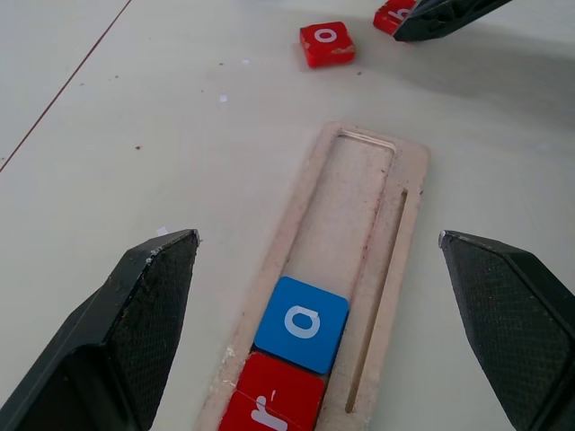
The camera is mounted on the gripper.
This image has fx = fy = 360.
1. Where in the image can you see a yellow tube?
Yellow tube not visible.
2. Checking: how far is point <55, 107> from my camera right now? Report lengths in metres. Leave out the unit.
0.207
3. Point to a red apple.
Not in view.
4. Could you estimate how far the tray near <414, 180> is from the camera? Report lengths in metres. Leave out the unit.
0.177
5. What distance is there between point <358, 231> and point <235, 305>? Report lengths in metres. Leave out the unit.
0.066
